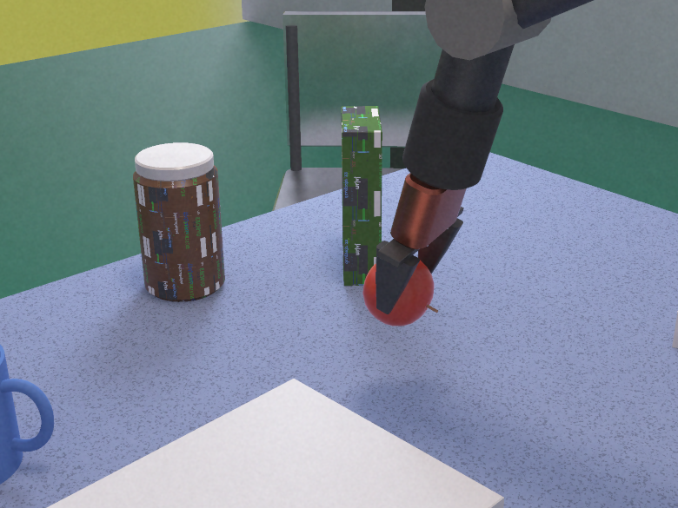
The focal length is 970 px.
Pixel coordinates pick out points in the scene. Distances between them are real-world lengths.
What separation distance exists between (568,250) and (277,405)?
562mm

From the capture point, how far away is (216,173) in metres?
1.017

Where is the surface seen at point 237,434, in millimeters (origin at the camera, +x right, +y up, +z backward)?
(-69, -124, -667)

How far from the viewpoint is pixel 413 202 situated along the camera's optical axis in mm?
721

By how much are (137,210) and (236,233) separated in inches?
8.15

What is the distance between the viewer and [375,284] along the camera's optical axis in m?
0.790

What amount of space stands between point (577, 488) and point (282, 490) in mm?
266

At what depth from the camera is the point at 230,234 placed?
3.942 ft

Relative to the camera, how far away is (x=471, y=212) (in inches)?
49.51

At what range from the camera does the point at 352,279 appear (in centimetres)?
106.9

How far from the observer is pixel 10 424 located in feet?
2.532

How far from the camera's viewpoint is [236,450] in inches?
25.62

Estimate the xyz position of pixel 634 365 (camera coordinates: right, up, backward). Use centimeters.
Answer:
(27.9, -10.5, -91.9)

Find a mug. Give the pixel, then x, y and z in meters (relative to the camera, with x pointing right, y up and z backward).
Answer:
[6, 420], at (-0.261, -0.131, -0.765)

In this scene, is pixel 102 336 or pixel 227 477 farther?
pixel 102 336

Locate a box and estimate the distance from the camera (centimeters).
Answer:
[361,190], 102.4 centimeters

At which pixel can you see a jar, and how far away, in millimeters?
(179, 221), 998 millimeters

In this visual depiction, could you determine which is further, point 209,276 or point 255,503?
point 209,276

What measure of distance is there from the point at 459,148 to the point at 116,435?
38.2 centimetres

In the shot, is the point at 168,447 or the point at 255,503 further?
the point at 168,447
